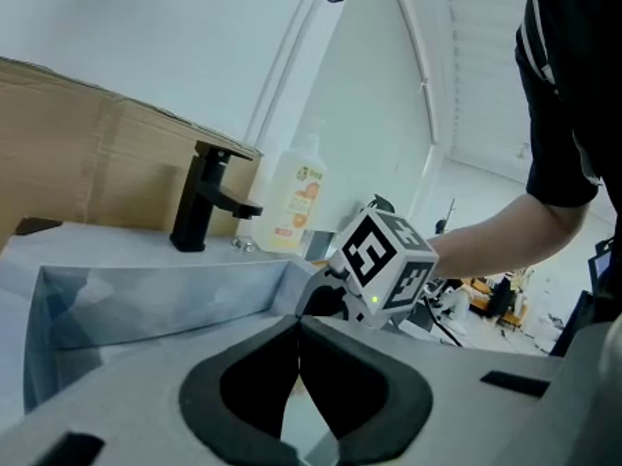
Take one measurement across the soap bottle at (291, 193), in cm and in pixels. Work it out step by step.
Real span ≈ 10.9 cm
Edge pixels: (270, 184), (317, 204)
Span in pixels = sqrt((317 - 270)^2 + (204 - 184)^2) = 51 px
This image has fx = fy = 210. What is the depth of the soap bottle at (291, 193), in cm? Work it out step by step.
Distance = focal length * real span / span in pixels = 210 * 10.9 / 51 = 44.9 cm
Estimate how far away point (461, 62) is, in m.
1.785
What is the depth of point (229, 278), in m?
0.331
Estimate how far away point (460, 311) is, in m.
2.412
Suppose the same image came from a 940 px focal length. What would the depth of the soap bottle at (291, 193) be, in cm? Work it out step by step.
Distance = focal length * real span / span in pixels = 940 * 10.9 / 51 = 200.9 cm
